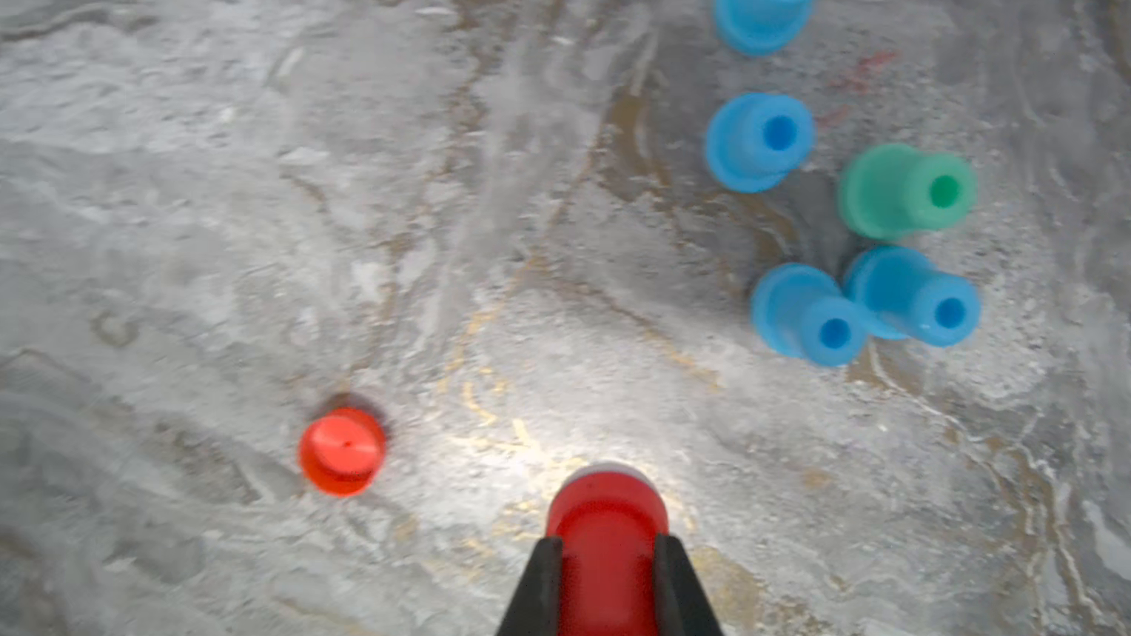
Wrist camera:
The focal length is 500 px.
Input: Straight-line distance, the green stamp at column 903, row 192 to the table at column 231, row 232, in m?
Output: Just about 0.20 meters.
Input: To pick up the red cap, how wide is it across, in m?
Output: 0.03 meters wide.
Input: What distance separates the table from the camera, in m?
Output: Its depth is about 0.16 meters.
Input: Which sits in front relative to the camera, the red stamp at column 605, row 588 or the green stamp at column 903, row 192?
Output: Should be the red stamp.
